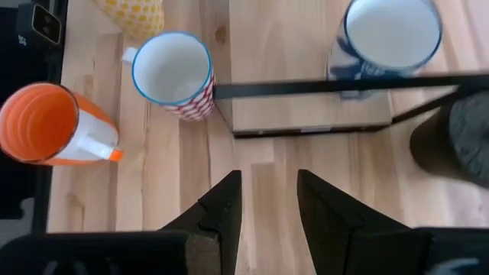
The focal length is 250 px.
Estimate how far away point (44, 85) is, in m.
0.27
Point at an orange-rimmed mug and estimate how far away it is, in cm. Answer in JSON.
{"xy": [58, 132], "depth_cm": 31.5}
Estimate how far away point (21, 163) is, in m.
0.36
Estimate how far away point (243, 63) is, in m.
0.33
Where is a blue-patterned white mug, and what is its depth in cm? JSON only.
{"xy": [387, 40], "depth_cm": 23.0}
